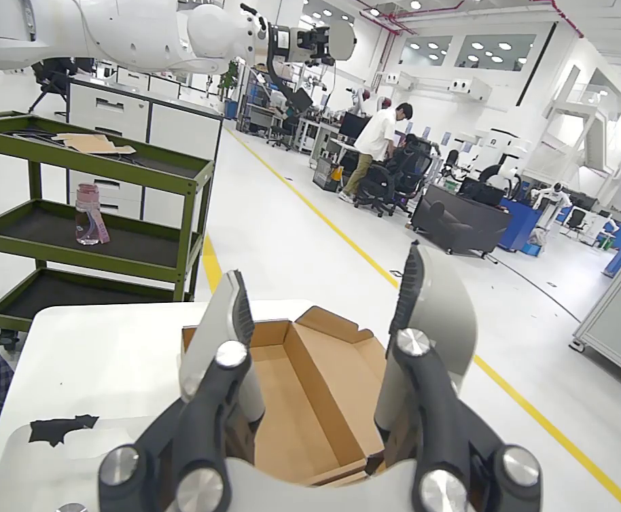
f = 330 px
- Camera-to-point (x=27, y=411) range?
- 0.46 meters.
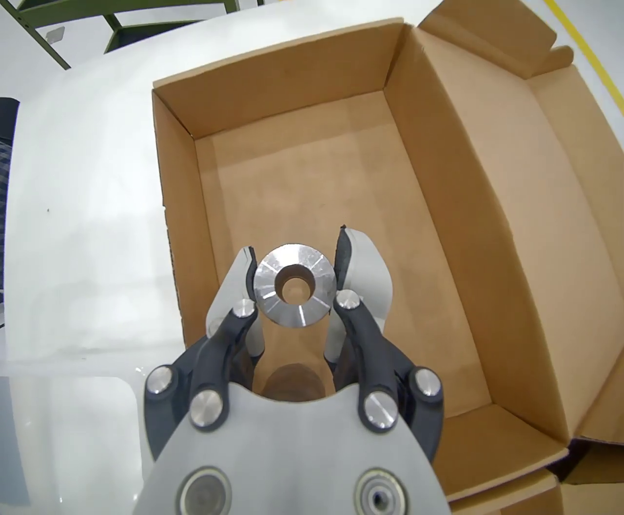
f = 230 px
- Camera-to-point (x=412, y=20) range?
- 0.25 meters.
